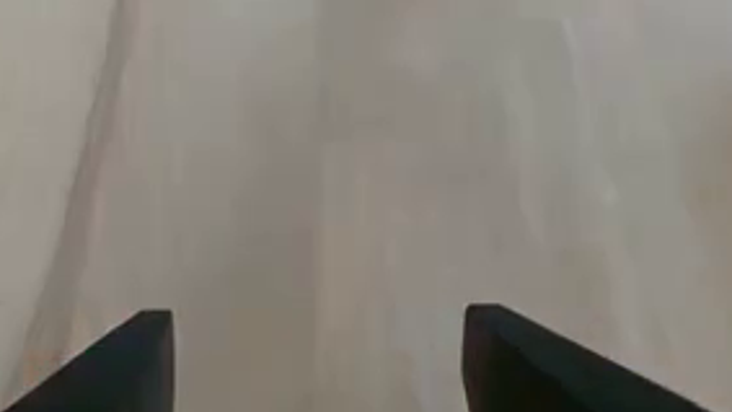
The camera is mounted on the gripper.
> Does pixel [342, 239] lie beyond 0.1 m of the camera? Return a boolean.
true
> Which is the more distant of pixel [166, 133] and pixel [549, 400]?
pixel [166, 133]
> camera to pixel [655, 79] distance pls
0.244 m
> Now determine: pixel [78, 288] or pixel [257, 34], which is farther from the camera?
pixel [257, 34]
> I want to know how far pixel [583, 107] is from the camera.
0.228 m
